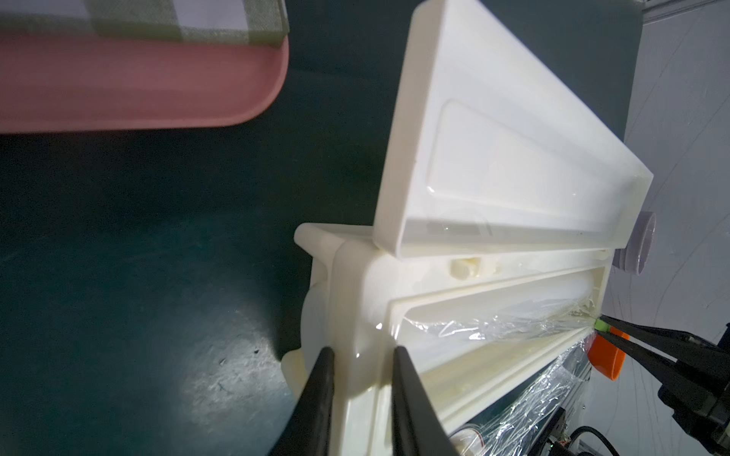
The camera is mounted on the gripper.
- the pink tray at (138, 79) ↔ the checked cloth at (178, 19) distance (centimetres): 2.5
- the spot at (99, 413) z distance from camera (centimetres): 10.8
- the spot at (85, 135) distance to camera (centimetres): 9.3
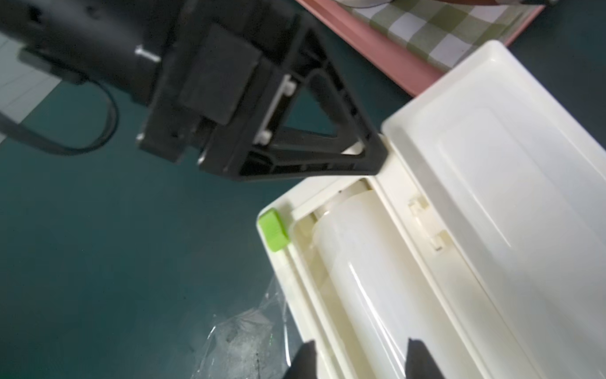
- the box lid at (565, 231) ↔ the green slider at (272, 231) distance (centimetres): 15.3
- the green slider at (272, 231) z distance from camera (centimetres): 17.9
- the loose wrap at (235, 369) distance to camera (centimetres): 25.4
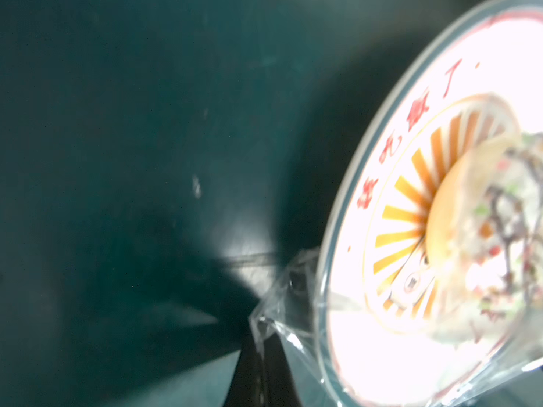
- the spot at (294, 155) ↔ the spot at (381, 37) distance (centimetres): 4.8
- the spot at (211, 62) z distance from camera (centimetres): 6.5
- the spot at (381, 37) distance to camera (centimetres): 8.5
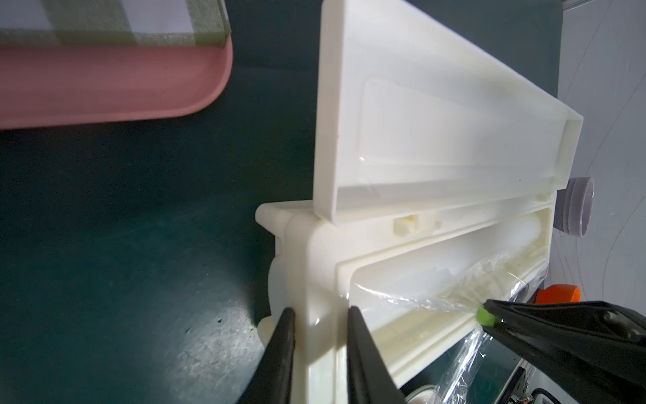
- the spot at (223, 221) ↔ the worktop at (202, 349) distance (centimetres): 7.3
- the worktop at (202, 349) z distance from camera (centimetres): 13.5
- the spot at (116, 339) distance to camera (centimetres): 11.3
